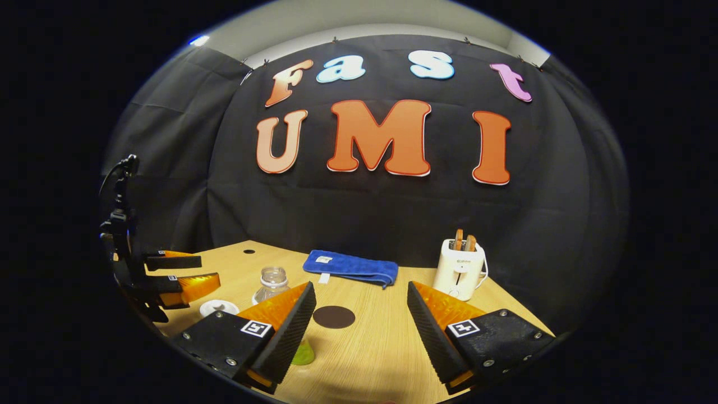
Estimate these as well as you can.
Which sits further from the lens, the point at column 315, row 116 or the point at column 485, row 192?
The point at column 315, row 116
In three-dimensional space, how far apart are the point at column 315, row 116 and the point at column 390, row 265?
Approx. 684 millimetres
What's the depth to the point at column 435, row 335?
Approx. 67 millimetres
